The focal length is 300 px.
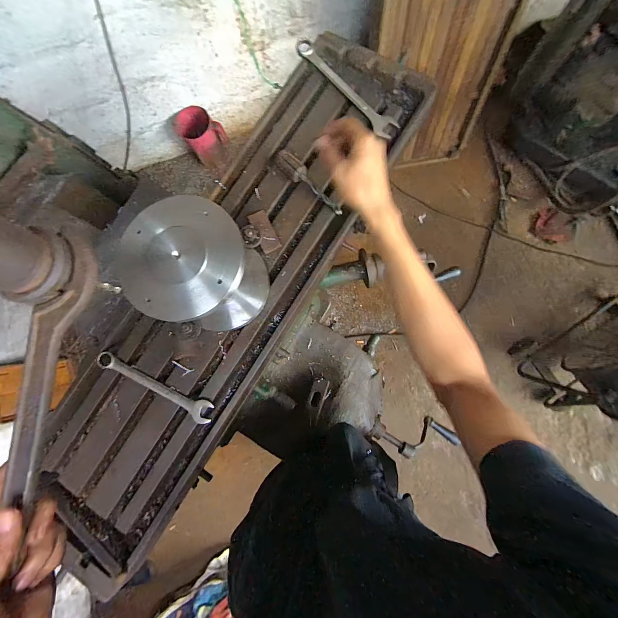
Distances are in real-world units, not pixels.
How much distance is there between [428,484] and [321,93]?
1493 millimetres

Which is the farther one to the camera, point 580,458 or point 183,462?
point 580,458

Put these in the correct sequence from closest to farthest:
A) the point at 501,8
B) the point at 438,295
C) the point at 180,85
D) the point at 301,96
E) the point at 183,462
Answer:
1. the point at 438,295
2. the point at 183,462
3. the point at 301,96
4. the point at 501,8
5. the point at 180,85

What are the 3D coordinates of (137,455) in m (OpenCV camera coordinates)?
(-0.292, 0.250, 0.525)

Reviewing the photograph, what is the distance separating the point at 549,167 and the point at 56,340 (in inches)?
74.20

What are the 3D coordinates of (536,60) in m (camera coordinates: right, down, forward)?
(0.893, -0.975, 1.171)

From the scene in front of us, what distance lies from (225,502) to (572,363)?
5.016ft

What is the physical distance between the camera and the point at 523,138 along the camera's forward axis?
1.355 m

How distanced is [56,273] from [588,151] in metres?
1.749

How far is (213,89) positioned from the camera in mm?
1365

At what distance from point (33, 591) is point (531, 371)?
153.2 centimetres

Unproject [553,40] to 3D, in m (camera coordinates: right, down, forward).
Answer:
(0.889, -0.976, 1.084)

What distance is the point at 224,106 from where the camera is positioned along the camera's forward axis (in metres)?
1.444

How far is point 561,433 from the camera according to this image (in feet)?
4.373

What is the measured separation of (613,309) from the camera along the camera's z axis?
4.278 feet

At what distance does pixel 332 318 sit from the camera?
4.673ft

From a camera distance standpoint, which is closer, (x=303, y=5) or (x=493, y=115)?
(x=303, y=5)

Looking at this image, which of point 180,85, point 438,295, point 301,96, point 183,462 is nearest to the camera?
point 438,295

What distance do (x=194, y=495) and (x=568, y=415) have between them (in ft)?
5.677

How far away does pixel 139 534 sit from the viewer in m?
0.500

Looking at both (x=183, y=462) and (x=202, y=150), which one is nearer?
(x=183, y=462)

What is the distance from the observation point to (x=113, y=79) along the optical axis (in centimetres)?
116.6

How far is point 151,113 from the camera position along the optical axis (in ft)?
4.428
